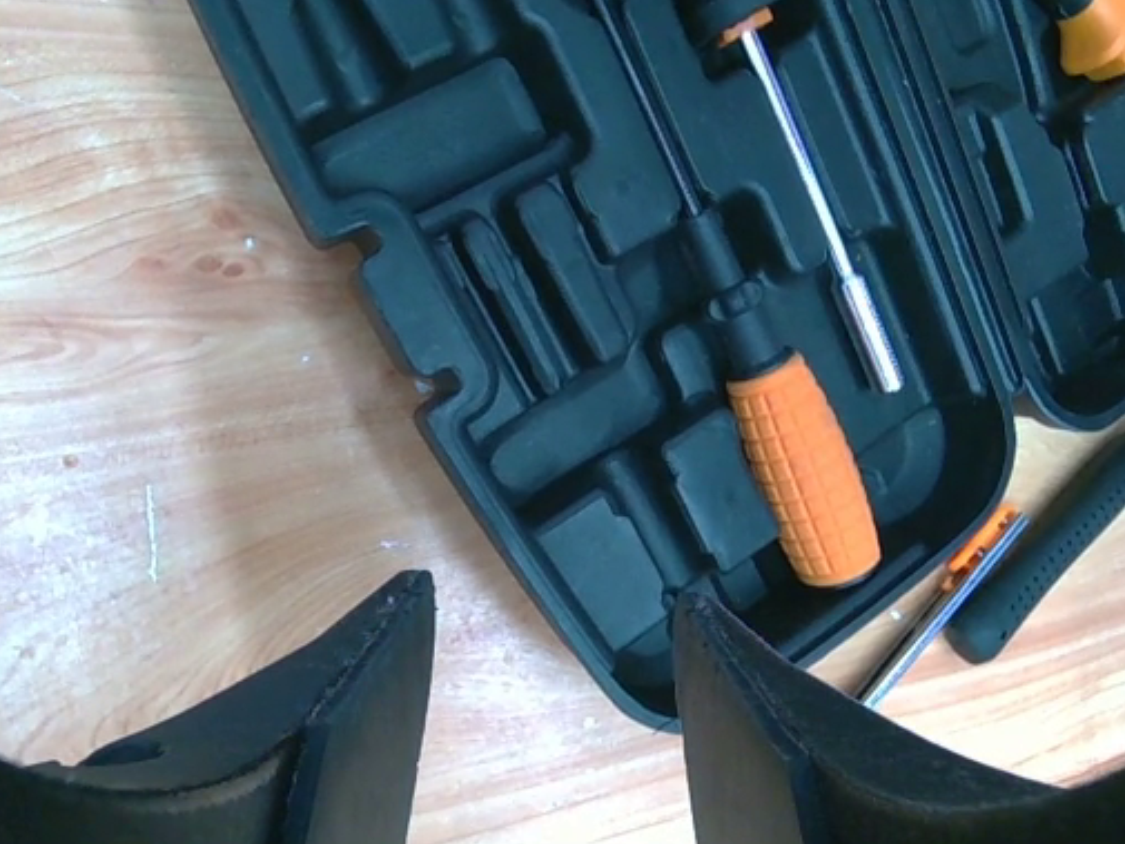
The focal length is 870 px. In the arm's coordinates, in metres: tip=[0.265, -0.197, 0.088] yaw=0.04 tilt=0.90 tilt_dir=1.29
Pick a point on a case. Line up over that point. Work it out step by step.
Case: at (435, 96)
Where the gripper would land: (444, 553)
Gap right in the image ≈ -0.009 m
Gap up in the image ≈ 0.104 m
Image right, in the arm's axes = (cos(yaw), sin(yaw)) = (cos(0.04), sin(0.04)) = (0.999, 0.040)
Image up, in the arm's axes = (-sin(yaw), cos(yaw)) = (-0.040, 0.999)
Move = gap right × image right + gap up × image up = -0.009 × (0.999, 0.040) + 0.104 × (-0.040, 0.999) = (-0.013, 0.104) m
New position = tip + move = (0.265, -0.197) + (-0.013, 0.104) = (0.252, -0.093) m
Distance to move = √((-0.013)² + 0.104²) = 0.105 m
Already lined up (within 0.02 m)? 0.105 ≥ 0.02, so no
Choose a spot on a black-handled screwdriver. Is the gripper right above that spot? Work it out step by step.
Black-handled screwdriver: at (1108, 484)
Where the gripper would land: (444, 553)
Gap right in the image ≈ 0.224 m
Gap up in the image ≈ 0.020 m
Image right, in the arm's axes = (cos(yaw), sin(yaw)) = (cos(0.04), sin(0.04)) = (0.999, 0.040)
Image up, in the arm's axes = (-sin(yaw), cos(yaw)) = (-0.040, 0.999)
Move = gap right × image right + gap up × image up = 0.224 × (0.999, 0.040) + 0.020 × (-0.040, 0.999) = (0.223, 0.029) m
New position = tip + move = (0.265, -0.197) + (0.223, 0.029) = (0.488, -0.168) m
Distance to move = √(0.223² + 0.029²) = 0.225 m
Lined up (within 0.02 m)? 0.225 ≥ 0.02, so no
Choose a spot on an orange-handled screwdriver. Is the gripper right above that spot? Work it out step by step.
Orange-handled screwdriver: at (796, 446)
Where the gripper would land: (444, 553)
Gap right in the image ≈ 0.081 m
Gap up in the image ≈ 0.029 m
Image right, in the arm's axes = (cos(yaw), sin(yaw)) = (cos(0.04), sin(0.04)) = (0.999, 0.040)
Image up, in the arm's axes = (-sin(yaw), cos(yaw)) = (-0.040, 0.999)
Move = gap right × image right + gap up × image up = 0.081 × (0.999, 0.040) + 0.029 × (-0.040, 0.999) = (0.080, 0.032) m
New position = tip + move = (0.265, -0.197) + (0.080, 0.032) = (0.345, -0.165) m
Distance to move = √(0.080² + 0.032²) = 0.086 m
Lined up (within 0.02 m)? 0.086 ≥ 0.02, so no
